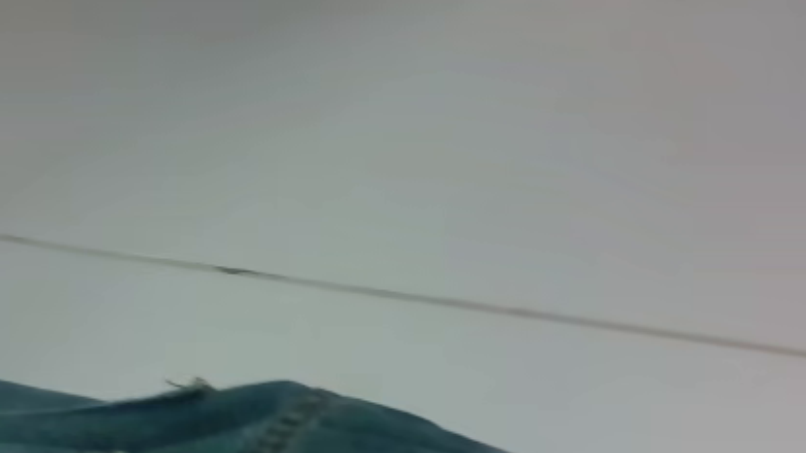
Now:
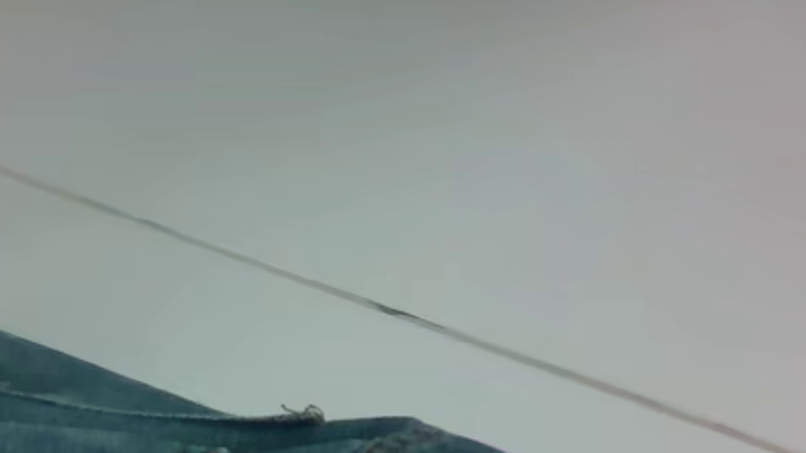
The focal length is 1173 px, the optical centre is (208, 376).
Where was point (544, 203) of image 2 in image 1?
[365, 202]
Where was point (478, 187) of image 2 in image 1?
[306, 198]
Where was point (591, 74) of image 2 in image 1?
[399, 90]
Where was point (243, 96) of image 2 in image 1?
[89, 155]
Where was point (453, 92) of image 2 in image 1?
[278, 123]
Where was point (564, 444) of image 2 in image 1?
[393, 392]
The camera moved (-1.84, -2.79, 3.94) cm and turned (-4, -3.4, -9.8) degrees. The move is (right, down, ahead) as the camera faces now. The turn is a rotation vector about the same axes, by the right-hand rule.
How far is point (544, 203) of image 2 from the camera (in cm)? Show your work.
Match in image 1: (365, 202)
Lens distortion: small
Without the rotation = (365, 202) rotated by (4, 3.4, 9.8) degrees = (474, 152)
Parallax in x = 474 - 544 = -70 px
Pixels from centre = 474 - 208 = 266 px
Depth = (focal length × move right - pixels from centre × move ahead) / parallax = (1173 × (-1.84) - 266 × 3.94) / (-70) = (-2158.32 - 1048.04) / (-70) = -3206.36 / (-70) = 45.8 cm
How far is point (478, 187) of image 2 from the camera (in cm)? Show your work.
Match in image 1: (306, 198)
Lens distortion: small
Without the rotation = (306, 198) rotated by (4, 3.4, 9.8) degrees = (415, 138)
Parallax in x = 415 - 478 = -63 px
Pixels from centre = 415 - 208 = 207 px
Depth = (focal length × move right - pixels from centre × move ahead) / parallax = (1173 × (-1.84) - 207 × 3.94) / (-63) = (-2158.32 - 815.58) / (-63) = -2973.9 / (-63) = 47.2 cm
